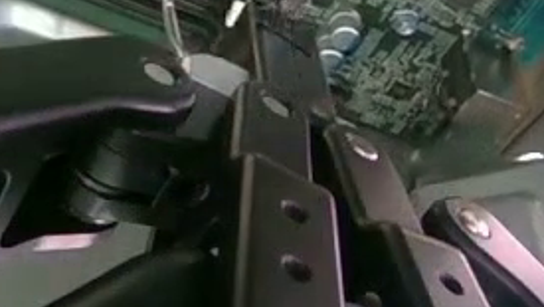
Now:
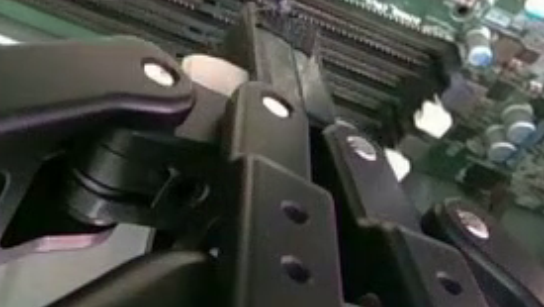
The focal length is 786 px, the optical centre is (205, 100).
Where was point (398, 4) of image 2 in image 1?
out of view
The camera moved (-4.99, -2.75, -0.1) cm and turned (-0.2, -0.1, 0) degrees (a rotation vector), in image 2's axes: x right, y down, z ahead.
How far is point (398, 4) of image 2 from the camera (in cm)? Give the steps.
In image 1: out of view, so can't triangulate
Estimated depth ≈ 20.7 cm
